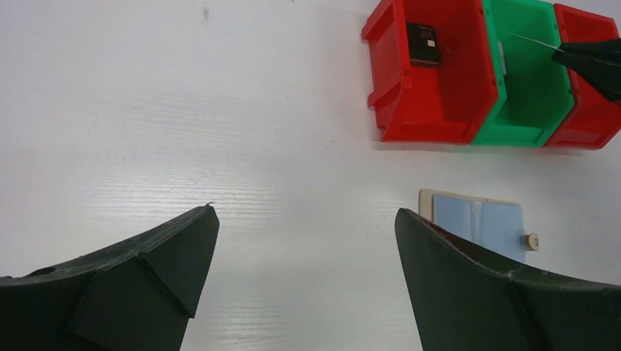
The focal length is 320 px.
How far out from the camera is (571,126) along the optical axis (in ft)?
1.419

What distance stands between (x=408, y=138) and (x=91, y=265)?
331 mm

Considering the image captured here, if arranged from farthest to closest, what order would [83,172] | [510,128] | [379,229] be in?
[510,128] → [379,229] → [83,172]

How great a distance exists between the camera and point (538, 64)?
16.39 inches

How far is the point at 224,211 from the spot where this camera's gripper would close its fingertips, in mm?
179

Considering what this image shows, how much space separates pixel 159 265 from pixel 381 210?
0.956 ft

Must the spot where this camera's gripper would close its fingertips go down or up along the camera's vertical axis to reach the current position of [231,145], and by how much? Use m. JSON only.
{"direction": "up", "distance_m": 0.051}

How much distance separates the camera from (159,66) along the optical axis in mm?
314

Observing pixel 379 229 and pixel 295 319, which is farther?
pixel 379 229

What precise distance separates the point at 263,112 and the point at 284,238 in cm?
13.4

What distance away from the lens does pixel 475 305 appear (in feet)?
0.241

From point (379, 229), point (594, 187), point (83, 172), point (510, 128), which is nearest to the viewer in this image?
point (83, 172)

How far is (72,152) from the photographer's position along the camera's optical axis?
0.909ft

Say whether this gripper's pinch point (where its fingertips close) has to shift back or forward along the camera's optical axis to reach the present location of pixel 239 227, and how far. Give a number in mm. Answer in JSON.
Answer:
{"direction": "forward", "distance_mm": 160}

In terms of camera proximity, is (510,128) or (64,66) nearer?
(64,66)

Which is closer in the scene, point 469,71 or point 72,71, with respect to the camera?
point 72,71

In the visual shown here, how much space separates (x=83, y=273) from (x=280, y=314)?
26.0cm

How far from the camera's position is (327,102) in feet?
1.197

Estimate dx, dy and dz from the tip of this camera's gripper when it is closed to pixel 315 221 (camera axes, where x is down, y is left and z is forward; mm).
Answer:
(28, -6, 185)

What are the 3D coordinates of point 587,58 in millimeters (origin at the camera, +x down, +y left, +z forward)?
(-121, -274, 316)

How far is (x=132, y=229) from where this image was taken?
0.919 ft

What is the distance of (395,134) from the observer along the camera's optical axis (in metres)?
0.348

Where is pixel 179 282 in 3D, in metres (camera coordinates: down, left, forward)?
(0.036, 0.047, 0.109)

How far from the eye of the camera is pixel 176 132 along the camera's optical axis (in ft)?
1.008

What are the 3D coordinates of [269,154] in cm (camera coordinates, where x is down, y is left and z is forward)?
(-2.6, 4.7, 33.2)

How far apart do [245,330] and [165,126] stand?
0.208 meters

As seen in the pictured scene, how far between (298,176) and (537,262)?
343 millimetres
